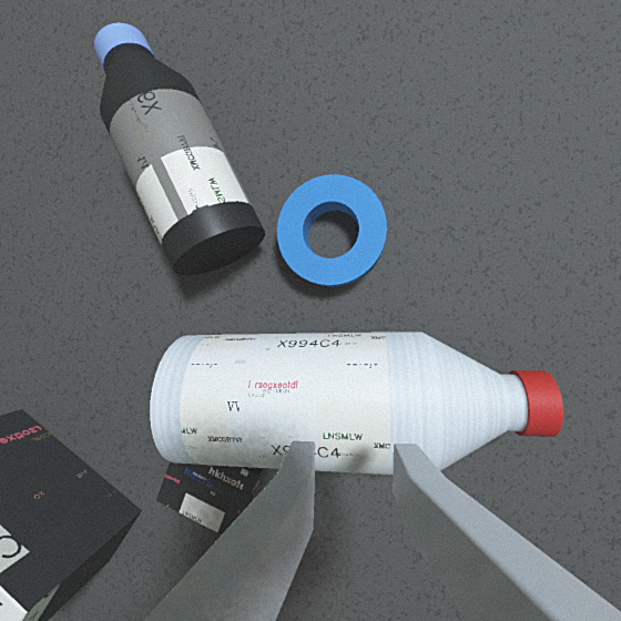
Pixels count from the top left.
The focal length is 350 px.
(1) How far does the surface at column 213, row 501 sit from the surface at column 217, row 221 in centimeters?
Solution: 16.7
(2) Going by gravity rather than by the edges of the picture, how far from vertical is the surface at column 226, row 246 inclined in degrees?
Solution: 0
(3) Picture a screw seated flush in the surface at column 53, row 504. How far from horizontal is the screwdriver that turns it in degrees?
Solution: 0
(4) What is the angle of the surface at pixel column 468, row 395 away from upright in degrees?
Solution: 54
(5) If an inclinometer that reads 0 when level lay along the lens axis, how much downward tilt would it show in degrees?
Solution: 80
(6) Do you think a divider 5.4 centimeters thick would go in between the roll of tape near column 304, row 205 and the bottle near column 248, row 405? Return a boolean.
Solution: false
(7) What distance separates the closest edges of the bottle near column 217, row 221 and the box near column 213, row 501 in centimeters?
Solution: 10.1
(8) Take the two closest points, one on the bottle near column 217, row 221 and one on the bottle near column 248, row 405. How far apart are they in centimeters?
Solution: 3.5
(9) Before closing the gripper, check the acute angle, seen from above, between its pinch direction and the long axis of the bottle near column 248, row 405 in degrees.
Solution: 2
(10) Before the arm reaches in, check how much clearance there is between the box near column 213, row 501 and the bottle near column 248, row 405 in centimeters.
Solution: 0.9
